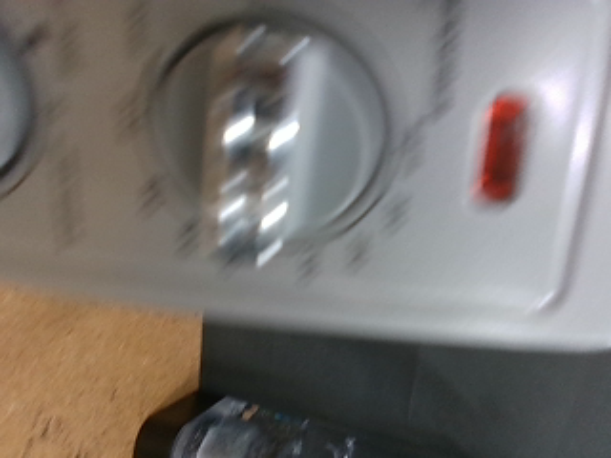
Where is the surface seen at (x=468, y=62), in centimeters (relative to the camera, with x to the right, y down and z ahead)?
(2.5, -2.6, 9.4)

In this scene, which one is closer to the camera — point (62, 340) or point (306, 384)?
point (62, 340)

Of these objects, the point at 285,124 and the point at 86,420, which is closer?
the point at 285,124

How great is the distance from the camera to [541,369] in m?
0.455

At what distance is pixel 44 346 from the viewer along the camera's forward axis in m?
0.324

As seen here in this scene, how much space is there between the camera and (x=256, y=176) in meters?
0.092

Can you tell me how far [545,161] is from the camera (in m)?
0.099

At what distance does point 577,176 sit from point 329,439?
0.470 m

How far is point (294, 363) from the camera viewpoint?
526 millimetres

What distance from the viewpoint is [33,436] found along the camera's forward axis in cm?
32.7

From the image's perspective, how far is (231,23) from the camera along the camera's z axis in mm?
93

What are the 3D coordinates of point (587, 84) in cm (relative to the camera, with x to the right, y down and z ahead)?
(4.4, -2.3, 9.4)

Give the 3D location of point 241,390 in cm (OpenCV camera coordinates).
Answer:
(-6.8, 15.3, 54.8)

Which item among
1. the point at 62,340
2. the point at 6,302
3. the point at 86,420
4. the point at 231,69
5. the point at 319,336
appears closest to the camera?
the point at 231,69

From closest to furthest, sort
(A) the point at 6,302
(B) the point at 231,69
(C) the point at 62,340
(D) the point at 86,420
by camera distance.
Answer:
(B) the point at 231,69, (A) the point at 6,302, (C) the point at 62,340, (D) the point at 86,420

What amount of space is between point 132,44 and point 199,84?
0.013m

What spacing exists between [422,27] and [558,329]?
0.059m

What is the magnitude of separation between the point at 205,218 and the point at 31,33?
0.137ft

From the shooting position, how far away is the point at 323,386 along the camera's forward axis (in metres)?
0.526

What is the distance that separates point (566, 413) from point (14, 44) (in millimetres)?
474

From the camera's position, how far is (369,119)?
95 mm
